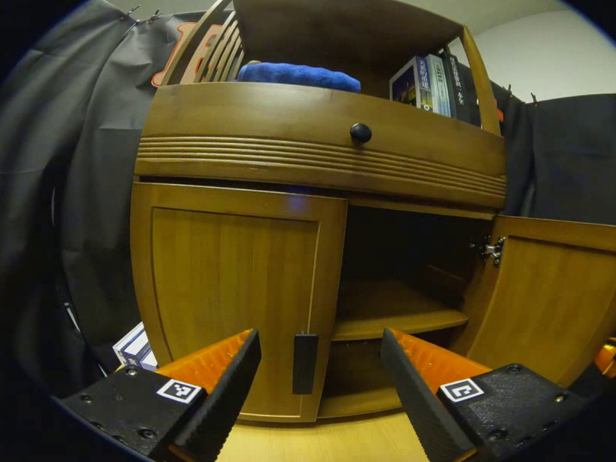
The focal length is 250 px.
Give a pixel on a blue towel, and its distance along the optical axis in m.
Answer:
(299, 75), 0.266 m

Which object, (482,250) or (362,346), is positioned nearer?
(482,250)

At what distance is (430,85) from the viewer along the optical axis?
356 mm

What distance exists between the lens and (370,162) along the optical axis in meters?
0.256

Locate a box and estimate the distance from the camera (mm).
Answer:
[135,347], 313 mm

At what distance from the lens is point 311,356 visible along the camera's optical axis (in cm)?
28.5

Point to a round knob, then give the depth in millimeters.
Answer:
(359, 133), 240 millimeters

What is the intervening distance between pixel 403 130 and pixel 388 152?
0.131ft

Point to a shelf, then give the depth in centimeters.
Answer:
(398, 316), 36.6 centimeters

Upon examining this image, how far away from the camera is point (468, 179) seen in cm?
26.9

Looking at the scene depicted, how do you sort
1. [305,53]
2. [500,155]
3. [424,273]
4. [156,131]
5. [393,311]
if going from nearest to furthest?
1. [156,131]
2. [500,155]
3. [393,311]
4. [424,273]
5. [305,53]

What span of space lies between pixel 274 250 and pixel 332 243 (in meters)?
0.067

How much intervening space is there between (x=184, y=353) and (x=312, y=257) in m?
0.257

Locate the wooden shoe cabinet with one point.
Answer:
(322, 163)

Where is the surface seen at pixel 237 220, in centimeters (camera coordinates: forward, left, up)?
(26.3, 7.8, 1.3)

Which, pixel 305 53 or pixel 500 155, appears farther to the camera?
pixel 305 53

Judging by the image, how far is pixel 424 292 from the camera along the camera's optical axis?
1.524ft

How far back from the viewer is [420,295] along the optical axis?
1.482ft

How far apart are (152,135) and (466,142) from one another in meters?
0.412

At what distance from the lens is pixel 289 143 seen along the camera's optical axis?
0.812 ft

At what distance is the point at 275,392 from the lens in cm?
31.9

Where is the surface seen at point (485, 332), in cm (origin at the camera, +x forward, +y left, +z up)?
(27.8, -27.6, -18.8)
